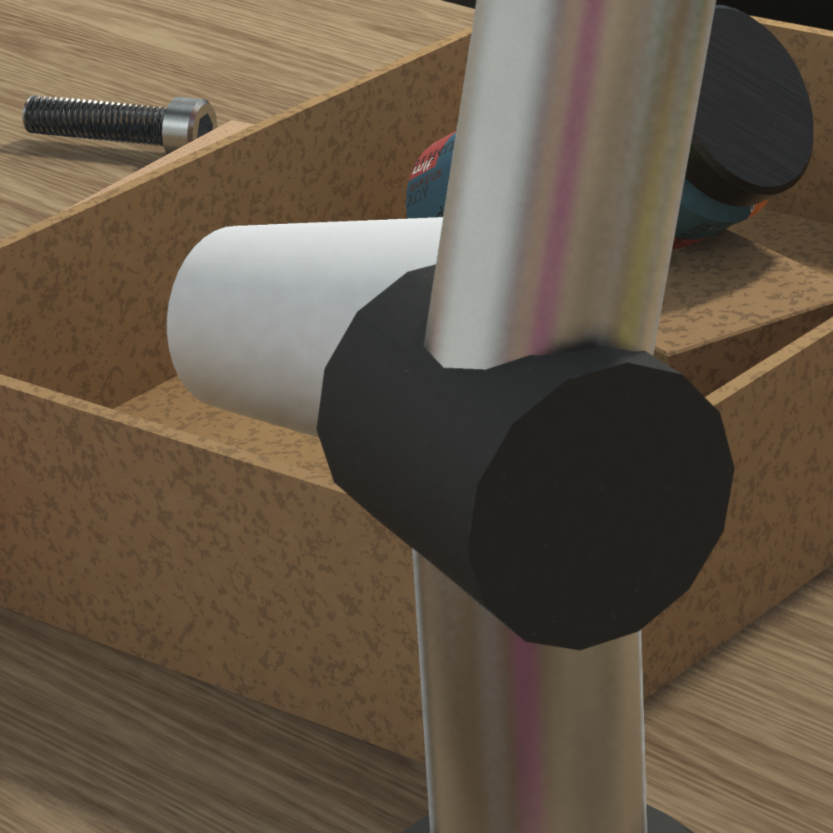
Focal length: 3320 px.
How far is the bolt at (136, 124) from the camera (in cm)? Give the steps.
Physical size ≈ 8.1 cm
Edges: (23, 123), (216, 125)
Size in pixels = √((216 - 23)² + (125 - 123)²) = 193 px
Distance from the camera = focal length × physical size / size in pixels = 3320 × 8.1 / 193 = 139.3 cm
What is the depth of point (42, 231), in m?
1.05
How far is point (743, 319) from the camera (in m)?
1.02
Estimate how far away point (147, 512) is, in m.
0.92
